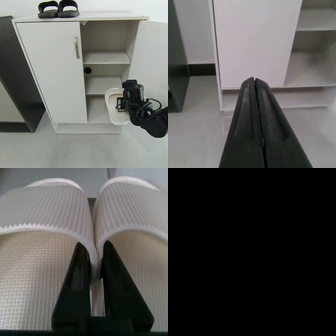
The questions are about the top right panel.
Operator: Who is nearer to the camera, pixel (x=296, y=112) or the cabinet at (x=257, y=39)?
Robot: The cabinet at (x=257, y=39).
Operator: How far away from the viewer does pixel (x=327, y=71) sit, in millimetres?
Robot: 777 millimetres.
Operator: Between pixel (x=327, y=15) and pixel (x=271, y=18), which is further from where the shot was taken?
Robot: Pixel (x=327, y=15).
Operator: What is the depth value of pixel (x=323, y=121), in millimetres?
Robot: 775 millimetres.
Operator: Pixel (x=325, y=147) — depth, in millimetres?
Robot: 685 millimetres.
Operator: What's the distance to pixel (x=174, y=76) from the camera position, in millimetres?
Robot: 689 millimetres.
